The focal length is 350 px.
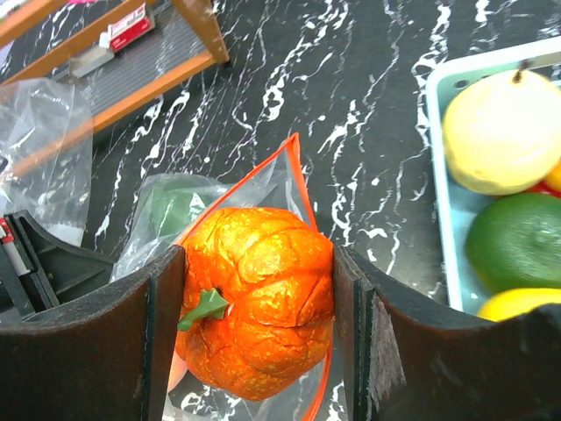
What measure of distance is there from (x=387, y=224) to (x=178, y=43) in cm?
36.8

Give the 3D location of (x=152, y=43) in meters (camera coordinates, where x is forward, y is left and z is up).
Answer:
(0.478, 0.179, 0.238)

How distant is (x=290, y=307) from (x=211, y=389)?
0.240m

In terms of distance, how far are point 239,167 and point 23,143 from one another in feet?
0.995

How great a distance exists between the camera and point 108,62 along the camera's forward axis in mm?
502

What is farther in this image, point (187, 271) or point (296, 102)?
point (296, 102)

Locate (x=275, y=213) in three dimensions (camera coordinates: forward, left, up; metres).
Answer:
(0.149, 0.002, 0.000)

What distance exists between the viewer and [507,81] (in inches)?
7.74

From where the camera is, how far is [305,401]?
28.3 cm

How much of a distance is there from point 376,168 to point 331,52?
0.148 m

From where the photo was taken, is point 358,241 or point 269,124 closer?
point 358,241

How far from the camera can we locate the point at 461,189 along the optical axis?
0.284 meters

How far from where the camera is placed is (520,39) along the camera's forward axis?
30.5 cm

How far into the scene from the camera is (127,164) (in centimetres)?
43.3

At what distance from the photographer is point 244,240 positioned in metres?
0.133

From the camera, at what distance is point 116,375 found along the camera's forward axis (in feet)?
0.257

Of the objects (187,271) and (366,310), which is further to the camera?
(187,271)

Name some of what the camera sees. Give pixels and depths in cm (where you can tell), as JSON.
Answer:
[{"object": "teal basket", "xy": [436, 158], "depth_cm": 21.9}, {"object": "pale yellow fruit", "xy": [500, 132], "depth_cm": 20.0}, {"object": "orange pumpkin", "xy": [255, 299], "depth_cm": 12.2}, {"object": "zip-top bag", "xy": [294, 171]}, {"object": "green fruit", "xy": [517, 241], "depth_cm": 21.5}]
